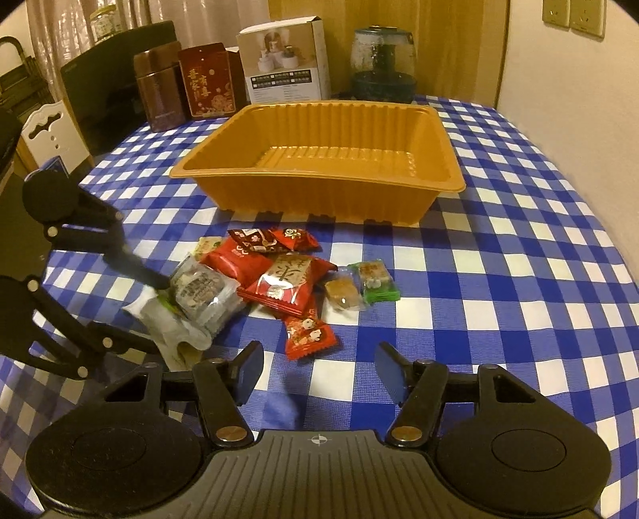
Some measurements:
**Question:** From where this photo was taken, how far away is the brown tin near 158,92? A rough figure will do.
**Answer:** roughly 0.46 m

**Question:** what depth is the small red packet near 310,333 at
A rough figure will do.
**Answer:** roughly 0.19 m

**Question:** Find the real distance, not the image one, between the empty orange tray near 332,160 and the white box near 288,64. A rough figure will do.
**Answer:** roughly 0.22 m

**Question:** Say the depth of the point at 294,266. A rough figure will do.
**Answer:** roughly 0.21 m

